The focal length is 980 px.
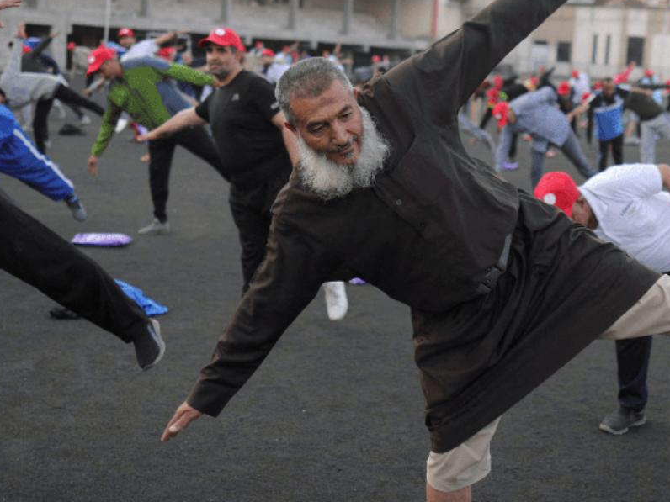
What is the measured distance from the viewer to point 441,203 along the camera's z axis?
3051 millimetres

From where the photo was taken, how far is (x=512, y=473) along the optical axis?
4.65 metres

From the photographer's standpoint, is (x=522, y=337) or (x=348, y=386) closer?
(x=522, y=337)

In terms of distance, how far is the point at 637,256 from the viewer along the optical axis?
4995 millimetres

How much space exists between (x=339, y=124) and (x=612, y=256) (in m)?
1.06

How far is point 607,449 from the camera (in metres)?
4.97

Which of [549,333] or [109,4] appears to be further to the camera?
[109,4]

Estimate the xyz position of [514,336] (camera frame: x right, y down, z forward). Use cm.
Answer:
(60, 28, 321)

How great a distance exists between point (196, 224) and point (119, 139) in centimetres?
1097

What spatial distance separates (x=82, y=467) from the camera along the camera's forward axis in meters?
4.65

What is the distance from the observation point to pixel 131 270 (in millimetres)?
8921

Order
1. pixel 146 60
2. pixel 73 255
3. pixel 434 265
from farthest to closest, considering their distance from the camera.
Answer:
1. pixel 146 60
2. pixel 73 255
3. pixel 434 265

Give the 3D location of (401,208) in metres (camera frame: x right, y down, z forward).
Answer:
(0.21, -0.13, 3.03)

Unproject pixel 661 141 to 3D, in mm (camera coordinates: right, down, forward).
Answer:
(8759, -2937, 25624)

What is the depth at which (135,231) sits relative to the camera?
10796mm

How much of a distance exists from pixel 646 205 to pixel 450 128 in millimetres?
2103

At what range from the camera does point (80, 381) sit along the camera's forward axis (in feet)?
19.3

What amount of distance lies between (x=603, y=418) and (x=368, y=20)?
195 feet

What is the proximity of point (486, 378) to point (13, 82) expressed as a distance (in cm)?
1196

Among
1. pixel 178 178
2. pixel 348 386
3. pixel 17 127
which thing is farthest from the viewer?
pixel 178 178

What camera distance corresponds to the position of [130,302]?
492cm

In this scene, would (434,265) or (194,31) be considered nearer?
(434,265)

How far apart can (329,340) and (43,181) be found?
342cm
